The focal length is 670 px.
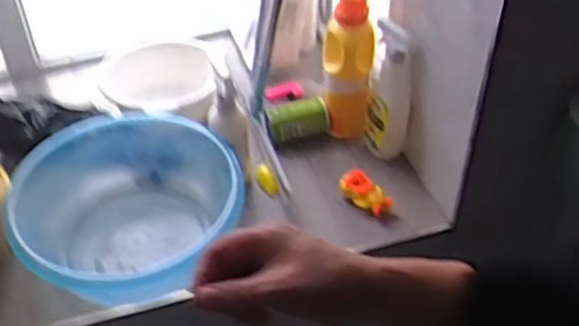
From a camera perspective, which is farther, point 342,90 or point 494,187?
point 342,90

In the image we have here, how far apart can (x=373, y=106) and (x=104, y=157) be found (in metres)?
0.501

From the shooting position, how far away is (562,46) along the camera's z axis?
1.171 m

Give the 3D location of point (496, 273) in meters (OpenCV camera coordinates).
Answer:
(0.142, 0.076, 0.473)

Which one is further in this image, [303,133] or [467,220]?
[303,133]

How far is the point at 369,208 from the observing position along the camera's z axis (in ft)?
3.777

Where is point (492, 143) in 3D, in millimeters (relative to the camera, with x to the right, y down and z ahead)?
(325, -30, 1110)

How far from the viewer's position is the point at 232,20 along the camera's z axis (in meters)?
1.588

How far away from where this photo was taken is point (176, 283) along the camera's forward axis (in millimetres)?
1008

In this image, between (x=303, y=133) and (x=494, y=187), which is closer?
(x=494, y=187)

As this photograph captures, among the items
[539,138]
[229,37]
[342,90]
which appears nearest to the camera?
[539,138]

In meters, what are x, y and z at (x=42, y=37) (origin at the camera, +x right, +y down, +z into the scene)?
(-0.566, -0.288, 1.502)

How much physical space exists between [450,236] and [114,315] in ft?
1.835

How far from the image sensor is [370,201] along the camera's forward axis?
1.154 metres

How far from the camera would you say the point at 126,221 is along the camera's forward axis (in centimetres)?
115.6

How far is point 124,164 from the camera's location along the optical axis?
4.045ft

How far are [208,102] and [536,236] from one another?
609mm

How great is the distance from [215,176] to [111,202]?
7.73 inches

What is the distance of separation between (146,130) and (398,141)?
0.450m

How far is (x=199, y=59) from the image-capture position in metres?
1.415

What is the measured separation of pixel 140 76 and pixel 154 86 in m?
0.037

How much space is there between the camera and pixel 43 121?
4.013ft

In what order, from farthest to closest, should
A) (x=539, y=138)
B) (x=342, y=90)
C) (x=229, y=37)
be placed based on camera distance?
(x=229, y=37), (x=342, y=90), (x=539, y=138)
